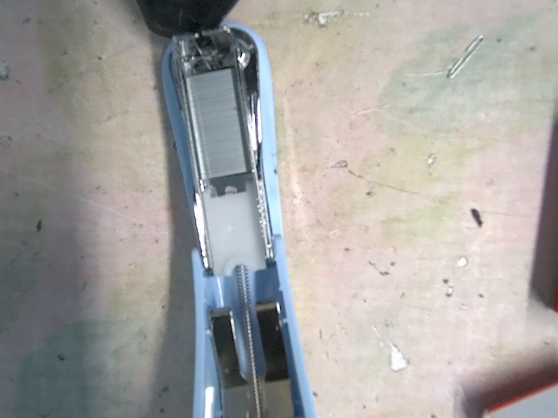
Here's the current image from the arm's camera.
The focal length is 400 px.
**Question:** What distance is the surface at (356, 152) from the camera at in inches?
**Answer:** About 4.5 inches from the camera.

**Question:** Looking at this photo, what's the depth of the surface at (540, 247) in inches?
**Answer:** About 4.5 inches.

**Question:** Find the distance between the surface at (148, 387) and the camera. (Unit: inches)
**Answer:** I'd say 4.6 inches.

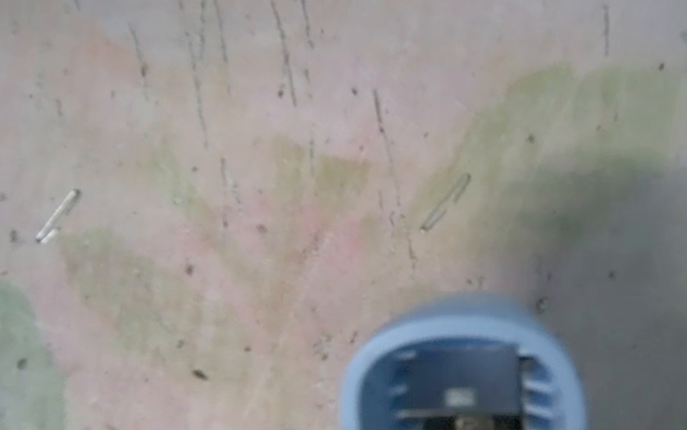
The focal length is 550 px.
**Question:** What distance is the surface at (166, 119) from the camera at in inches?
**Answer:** About 4.9 inches from the camera.

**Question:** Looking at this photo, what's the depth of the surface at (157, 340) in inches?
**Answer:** About 4.6 inches.

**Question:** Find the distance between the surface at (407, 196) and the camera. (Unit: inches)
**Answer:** I'd say 4.1 inches.

